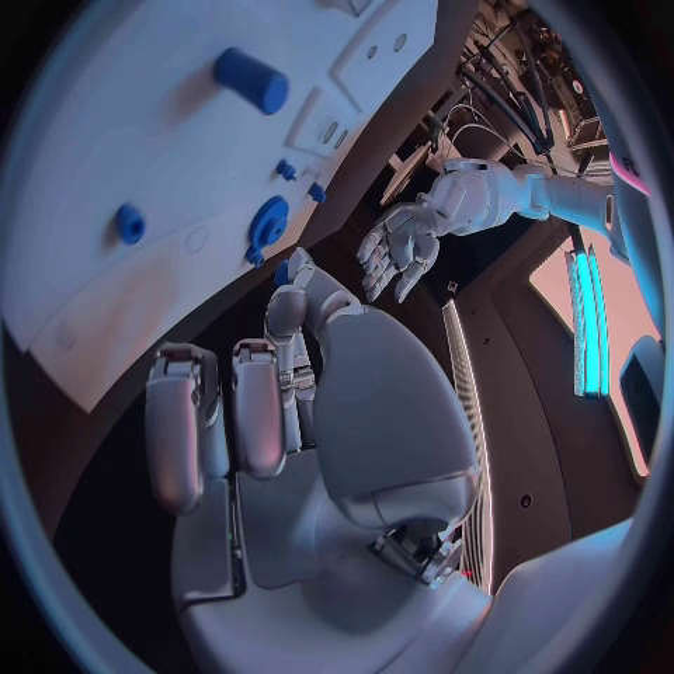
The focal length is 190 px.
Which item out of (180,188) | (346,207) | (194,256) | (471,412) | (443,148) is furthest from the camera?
(471,412)

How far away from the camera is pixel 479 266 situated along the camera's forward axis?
2326mm

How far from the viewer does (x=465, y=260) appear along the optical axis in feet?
7.867

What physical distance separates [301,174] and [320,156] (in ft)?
0.113

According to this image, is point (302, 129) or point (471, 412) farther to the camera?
point (471, 412)

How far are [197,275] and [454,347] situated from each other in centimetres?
254.6

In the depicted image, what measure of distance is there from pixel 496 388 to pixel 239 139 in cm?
201.4

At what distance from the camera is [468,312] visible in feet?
7.261

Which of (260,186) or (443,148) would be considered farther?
(443,148)

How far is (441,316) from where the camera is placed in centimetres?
253.6

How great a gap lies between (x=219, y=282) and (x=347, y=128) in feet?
0.739

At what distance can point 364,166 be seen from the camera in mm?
374

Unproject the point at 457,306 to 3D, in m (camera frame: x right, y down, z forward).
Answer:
(1.917, -0.376, 2.515)

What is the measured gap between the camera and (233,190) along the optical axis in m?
0.127

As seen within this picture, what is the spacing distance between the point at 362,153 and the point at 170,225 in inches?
14.02

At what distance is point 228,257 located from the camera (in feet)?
0.633

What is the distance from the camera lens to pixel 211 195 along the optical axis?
109 mm

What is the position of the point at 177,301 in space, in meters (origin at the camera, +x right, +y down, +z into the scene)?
(-0.153, -0.029, 0.151)

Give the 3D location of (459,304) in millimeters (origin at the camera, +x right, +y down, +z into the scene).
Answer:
(1952, -409, 2486)

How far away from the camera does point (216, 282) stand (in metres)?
0.206

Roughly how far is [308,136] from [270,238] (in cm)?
10.1

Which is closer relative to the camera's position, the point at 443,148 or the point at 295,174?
the point at 295,174

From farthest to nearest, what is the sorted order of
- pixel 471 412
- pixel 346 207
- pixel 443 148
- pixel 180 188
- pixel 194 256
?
1. pixel 471 412
2. pixel 443 148
3. pixel 346 207
4. pixel 194 256
5. pixel 180 188
